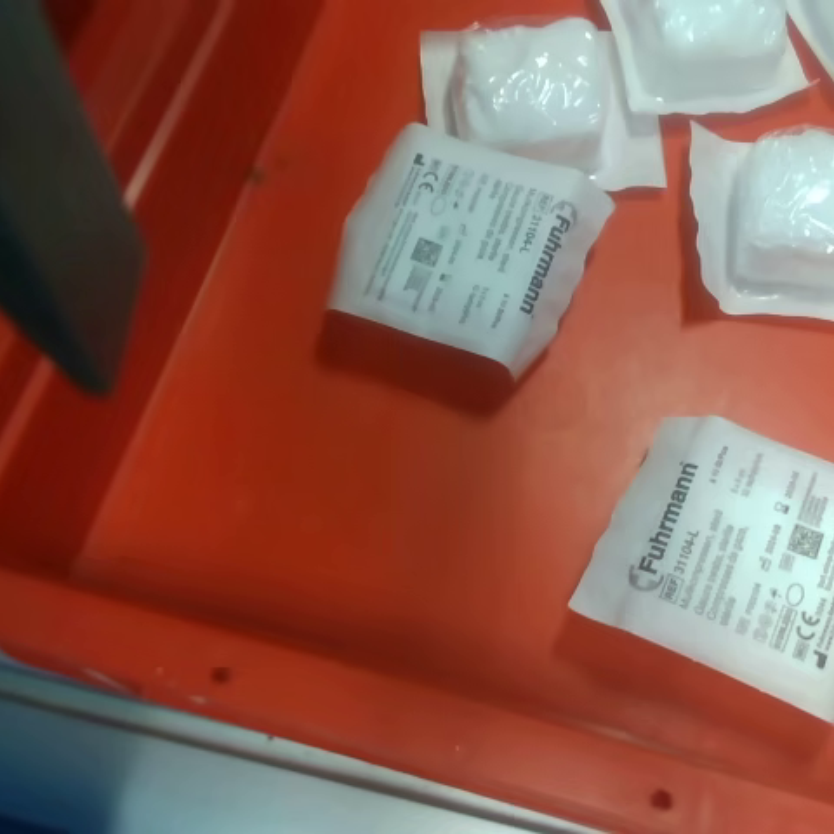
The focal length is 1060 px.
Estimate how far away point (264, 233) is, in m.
0.376
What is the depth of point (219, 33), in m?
0.339
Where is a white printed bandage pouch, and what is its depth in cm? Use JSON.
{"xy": [751, 556], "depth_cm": 30.2}
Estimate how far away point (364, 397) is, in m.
0.351
